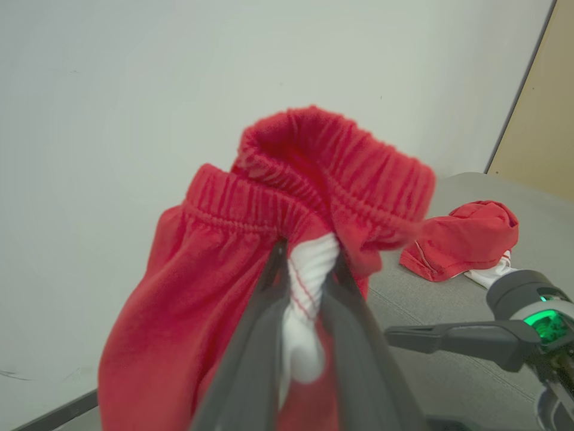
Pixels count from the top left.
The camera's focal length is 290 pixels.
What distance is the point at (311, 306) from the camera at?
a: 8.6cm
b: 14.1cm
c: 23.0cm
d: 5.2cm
a
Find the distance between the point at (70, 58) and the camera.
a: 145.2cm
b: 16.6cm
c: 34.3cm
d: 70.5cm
c
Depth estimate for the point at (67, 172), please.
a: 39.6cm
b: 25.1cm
a
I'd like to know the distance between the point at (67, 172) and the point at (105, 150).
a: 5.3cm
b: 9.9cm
a
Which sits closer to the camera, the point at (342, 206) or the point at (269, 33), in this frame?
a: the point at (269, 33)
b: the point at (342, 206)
b
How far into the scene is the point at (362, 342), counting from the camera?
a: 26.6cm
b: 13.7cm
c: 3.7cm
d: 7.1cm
d
